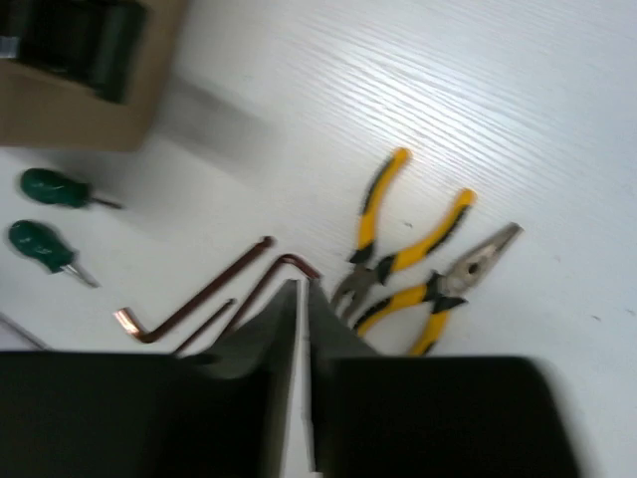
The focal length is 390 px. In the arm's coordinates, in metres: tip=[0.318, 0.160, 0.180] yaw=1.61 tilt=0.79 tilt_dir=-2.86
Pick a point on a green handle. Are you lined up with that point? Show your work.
Green handle: pixel (34, 239)
Where the gripper would land if it went straight down: (360, 241)
Gap right in the picture ≈ -0.310 m
Gap up in the picture ≈ -0.008 m
Picture right, in the arm's axes = (cos(yaw), sin(yaw)) = (cos(1.61), sin(1.61)) = (-0.039, 0.999)
Picture up, in the arm's axes = (-sin(yaw), cos(yaw)) = (-0.999, -0.039)
Move = gap right × picture right + gap up × picture up = -0.310 × (-0.039, 0.999) + (-0.008) × (-0.999, -0.039) = (0.020, -0.309) m
New position = tip + move = (0.318, 0.160) + (0.020, -0.309) = (0.338, -0.149) m
Length of the move = √(0.020² + (-0.309)²) = 0.310 m
Lined up (within 0.02 m)? 0.310 ≥ 0.02, so no
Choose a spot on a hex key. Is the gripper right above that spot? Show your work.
Hex key: pixel (124, 316)
Where the gripper would land if it went straight down: (360, 241)
Gap right in the picture ≈ -0.234 m
Gap up in the picture ≈ -0.085 m
Picture right, in the arm's axes = (cos(yaw), sin(yaw)) = (cos(1.61), sin(1.61)) = (-0.039, 0.999)
Picture up, in the arm's axes = (-sin(yaw), cos(yaw)) = (-0.999, -0.039)
Move = gap right × picture right + gap up × picture up = -0.234 × (-0.039, 0.999) + (-0.085) × (-0.999, -0.039) = (0.094, -0.230) m
New position = tip + move = (0.318, 0.160) + (0.094, -0.230) = (0.412, -0.070) m
Length of the move = √(0.094² + (-0.230)²) = 0.248 m
Lined up (within 0.02 m)? 0.248 ≥ 0.02, so no
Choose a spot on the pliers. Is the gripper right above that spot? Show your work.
Pliers: pixel (445, 291)
Where the gripper would land if it went straight down: (360, 241)
Gap right in the picture ≈ 0.067 m
Gap up in the picture ≈ -0.037 m
Picture right, in the arm's axes = (cos(yaw), sin(yaw)) = (cos(1.61), sin(1.61)) = (-0.039, 0.999)
Picture up, in the arm's axes = (-sin(yaw), cos(yaw)) = (-0.999, -0.039)
Move = gap right × picture right + gap up × picture up = 0.067 × (-0.039, 0.999) + (-0.037) × (-0.999, -0.039) = (0.034, 0.068) m
New position = tip + move = (0.318, 0.160) + (0.034, 0.068) = (0.352, 0.228) m
Length of the move = √(0.034² + 0.068²) = 0.076 m
Lined up (within 0.02 m)? 0.076 ≥ 0.02, so no
